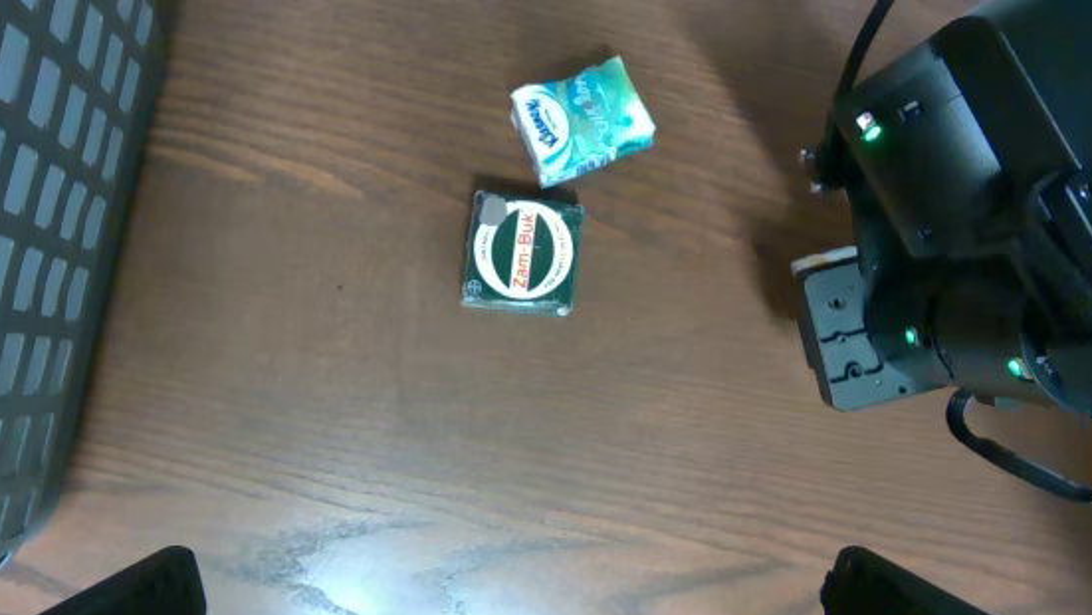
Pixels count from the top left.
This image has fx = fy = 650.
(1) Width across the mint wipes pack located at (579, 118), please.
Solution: ~6.9 cm
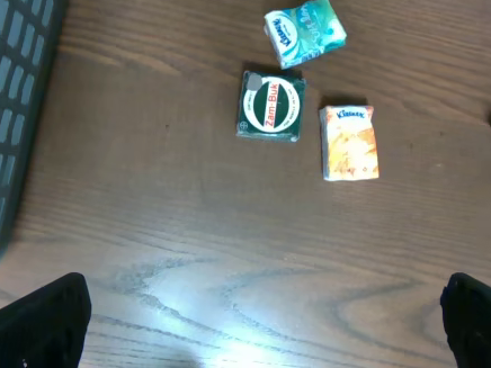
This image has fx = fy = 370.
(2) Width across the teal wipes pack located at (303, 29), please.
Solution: ~6.8 cm
